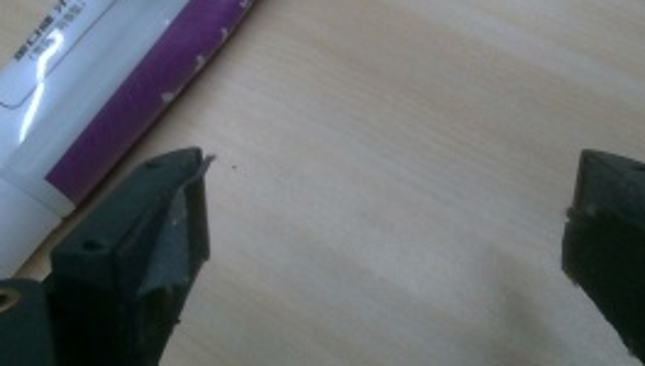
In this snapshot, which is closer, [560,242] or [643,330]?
[643,330]

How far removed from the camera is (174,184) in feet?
0.24

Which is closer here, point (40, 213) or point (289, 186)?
point (40, 213)

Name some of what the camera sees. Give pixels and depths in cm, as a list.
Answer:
- white toothpaste tube (125, 45): 12.8 cm
- wooden desk (555, 23): 15.4 cm

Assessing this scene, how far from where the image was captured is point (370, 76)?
0.490 ft

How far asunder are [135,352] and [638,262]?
0.225ft

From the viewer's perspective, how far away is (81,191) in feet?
0.41

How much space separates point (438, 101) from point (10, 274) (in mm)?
112

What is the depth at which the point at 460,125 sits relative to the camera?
0.465 feet

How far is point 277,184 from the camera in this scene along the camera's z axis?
138 mm

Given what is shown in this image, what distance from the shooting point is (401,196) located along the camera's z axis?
0.441 feet

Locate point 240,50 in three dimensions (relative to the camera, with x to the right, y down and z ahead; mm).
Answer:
(-24, -40, 155)

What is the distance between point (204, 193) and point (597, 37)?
5.05 inches

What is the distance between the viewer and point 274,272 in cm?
12.9

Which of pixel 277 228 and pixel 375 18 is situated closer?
pixel 277 228

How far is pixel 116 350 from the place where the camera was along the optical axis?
6.3 centimetres

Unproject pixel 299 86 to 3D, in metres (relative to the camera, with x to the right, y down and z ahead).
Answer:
(-0.006, -0.027, 0.149)

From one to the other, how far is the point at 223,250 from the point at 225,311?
0.01 metres
